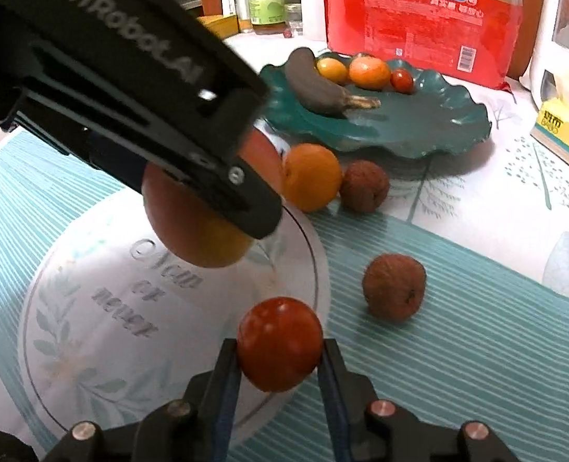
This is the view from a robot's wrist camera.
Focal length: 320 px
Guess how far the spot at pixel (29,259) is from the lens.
~7.5 in
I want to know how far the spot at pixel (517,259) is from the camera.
~6.6 in
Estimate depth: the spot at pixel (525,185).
~8.6 in
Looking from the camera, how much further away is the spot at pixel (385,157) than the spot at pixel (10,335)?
~3.7 in
